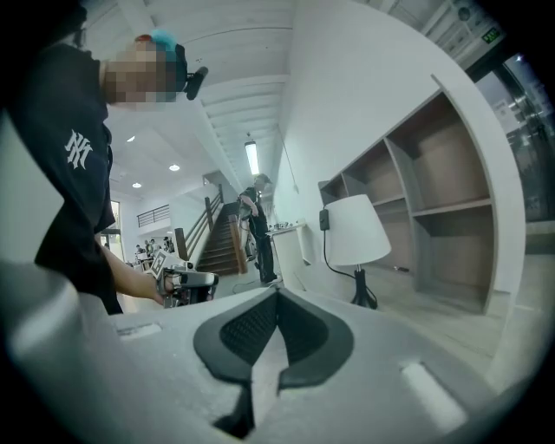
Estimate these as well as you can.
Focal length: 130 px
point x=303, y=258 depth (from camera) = 1.52 metres.
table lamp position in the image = x=356, y=232
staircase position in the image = x=216, y=244
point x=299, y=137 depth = 1.34 metres.
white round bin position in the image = Can't see any white round bin.
